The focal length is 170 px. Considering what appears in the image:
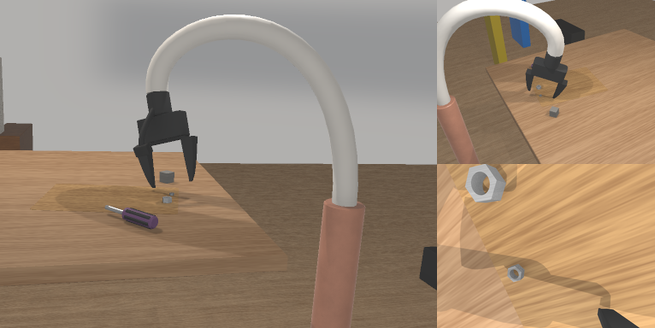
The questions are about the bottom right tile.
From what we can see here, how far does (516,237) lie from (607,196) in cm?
5.9

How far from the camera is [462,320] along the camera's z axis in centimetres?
13.8

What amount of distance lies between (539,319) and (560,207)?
0.250ft

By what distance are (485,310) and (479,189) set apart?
88mm

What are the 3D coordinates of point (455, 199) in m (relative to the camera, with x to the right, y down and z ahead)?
(-0.063, -0.033, 0.115)

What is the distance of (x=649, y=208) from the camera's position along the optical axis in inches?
3.18

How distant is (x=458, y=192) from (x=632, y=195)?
109 millimetres

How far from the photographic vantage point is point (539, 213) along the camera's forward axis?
0.098 meters

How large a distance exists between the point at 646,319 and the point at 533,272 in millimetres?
70

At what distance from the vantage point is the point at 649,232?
83mm

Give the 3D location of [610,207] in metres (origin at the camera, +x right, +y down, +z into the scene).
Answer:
(0.033, -0.020, 0.086)

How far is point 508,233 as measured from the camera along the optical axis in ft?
0.353

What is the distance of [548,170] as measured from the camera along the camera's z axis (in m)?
0.092

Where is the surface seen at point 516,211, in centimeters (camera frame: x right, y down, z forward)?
(-1.8, -2.1, 10.3)

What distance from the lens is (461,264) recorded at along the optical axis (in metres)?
0.126

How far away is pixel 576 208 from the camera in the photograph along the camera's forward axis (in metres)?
0.091

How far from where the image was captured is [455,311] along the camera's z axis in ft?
0.455

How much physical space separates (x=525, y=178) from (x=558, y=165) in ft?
0.067
